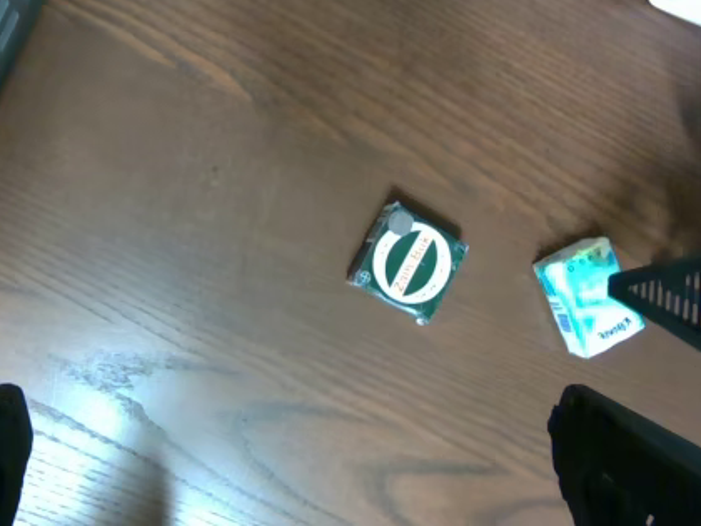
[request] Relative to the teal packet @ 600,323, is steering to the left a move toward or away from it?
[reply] away from
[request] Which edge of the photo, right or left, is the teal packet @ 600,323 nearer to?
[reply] right
